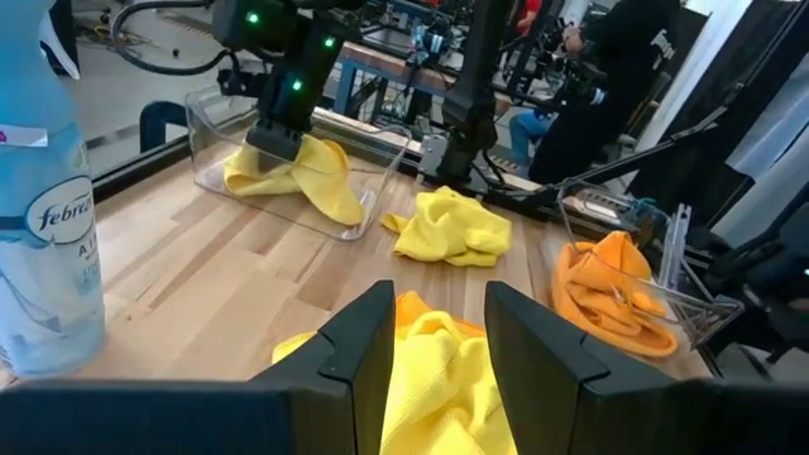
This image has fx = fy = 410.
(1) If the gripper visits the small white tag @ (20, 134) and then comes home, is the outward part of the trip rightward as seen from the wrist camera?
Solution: No.
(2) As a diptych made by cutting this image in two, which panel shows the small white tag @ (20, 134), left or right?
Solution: Left.
